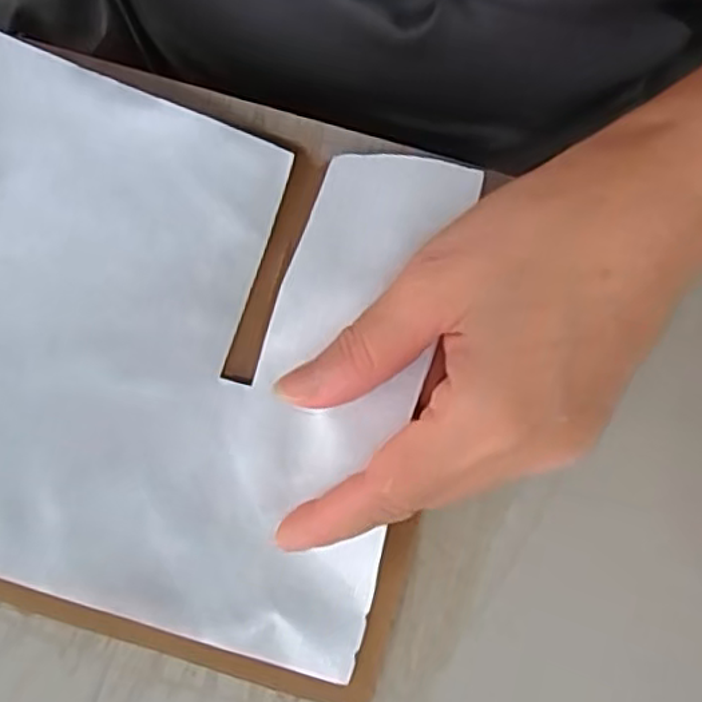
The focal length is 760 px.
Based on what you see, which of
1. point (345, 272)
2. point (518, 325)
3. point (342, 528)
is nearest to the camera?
point (518, 325)

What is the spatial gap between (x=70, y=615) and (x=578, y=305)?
0.632 feet

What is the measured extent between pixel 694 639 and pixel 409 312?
0.156 m

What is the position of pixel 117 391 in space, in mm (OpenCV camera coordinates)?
(-85, 14, 273)

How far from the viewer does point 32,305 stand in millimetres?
270

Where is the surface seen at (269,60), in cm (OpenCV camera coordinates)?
(-3.7, -13.1, 33.7)

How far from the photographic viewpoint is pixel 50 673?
0.826 feet

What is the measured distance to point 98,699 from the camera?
0.821ft

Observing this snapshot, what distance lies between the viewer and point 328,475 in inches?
10.18

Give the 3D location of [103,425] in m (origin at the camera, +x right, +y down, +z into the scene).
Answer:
(-0.089, 0.027, 0.271)

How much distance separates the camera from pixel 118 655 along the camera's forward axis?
9.99 inches

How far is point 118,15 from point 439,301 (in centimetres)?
29.1

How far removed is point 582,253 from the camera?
0.660 feet

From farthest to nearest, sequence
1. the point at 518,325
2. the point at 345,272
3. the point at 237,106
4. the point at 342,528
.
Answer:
the point at 237,106 > the point at 345,272 > the point at 342,528 > the point at 518,325

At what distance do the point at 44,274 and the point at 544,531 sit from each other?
0.201 m

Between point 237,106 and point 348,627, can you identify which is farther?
point 237,106

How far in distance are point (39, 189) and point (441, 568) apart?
19.5 cm

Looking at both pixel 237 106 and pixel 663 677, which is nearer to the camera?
pixel 663 677

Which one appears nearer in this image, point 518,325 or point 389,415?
point 518,325

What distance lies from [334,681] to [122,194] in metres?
0.184

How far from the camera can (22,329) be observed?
0.269m

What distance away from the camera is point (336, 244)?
0.269m

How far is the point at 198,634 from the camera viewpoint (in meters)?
0.255
